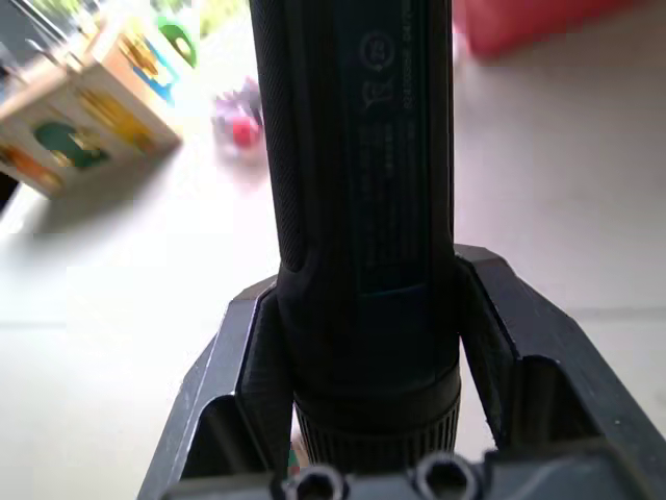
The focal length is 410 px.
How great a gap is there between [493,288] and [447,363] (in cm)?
2.0

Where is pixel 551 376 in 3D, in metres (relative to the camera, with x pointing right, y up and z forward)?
(0.031, -0.018, 0.058)

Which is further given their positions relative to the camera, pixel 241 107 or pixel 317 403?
pixel 241 107

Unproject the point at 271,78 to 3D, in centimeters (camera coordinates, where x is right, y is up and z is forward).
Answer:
(-0.9, 2.6, 6.2)

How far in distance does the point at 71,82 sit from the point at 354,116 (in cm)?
43.3

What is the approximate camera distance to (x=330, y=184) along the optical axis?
63 mm

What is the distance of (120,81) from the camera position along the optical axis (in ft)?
1.27

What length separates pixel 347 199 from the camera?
0.06 meters

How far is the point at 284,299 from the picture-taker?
2.94 inches

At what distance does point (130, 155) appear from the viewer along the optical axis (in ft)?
1.50

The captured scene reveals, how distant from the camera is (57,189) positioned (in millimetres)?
485

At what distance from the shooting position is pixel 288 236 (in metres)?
0.07

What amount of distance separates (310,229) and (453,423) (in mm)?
55

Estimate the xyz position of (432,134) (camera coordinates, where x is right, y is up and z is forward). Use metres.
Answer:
(0.015, 0.017, 0.063)

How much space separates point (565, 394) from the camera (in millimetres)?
56

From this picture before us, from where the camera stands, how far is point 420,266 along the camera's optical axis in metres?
0.07

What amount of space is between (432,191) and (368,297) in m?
0.02

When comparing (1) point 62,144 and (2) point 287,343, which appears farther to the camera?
(1) point 62,144

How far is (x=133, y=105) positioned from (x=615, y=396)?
45.8cm

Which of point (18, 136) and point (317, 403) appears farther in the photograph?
point (18, 136)
